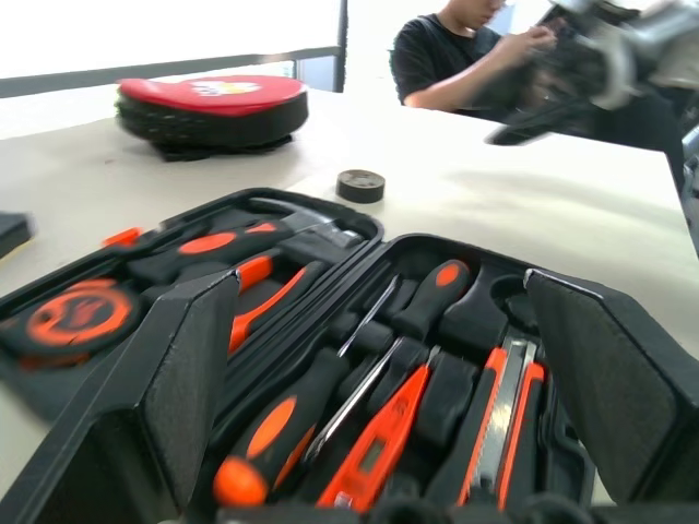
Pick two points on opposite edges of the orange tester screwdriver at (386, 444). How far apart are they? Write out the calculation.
Physical span ≈ 1.8 cm
Edge pixels: (363, 430), (400, 453)
Span in pixels = √((400 − 363)² + (453 − 430)²) = 44 px
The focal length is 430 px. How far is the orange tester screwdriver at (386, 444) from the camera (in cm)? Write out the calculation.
Distance from the camera = focal length × physical span / span in pixels = 430 × 1.8 / 44 = 17.6 cm
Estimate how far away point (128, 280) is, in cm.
26.3
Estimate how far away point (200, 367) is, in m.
0.077
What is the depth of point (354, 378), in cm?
21.0
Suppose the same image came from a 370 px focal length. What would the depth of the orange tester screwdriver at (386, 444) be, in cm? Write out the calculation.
Distance from the camera = focal length × physical span / span in pixels = 370 × 1.8 / 44 = 15.1 cm
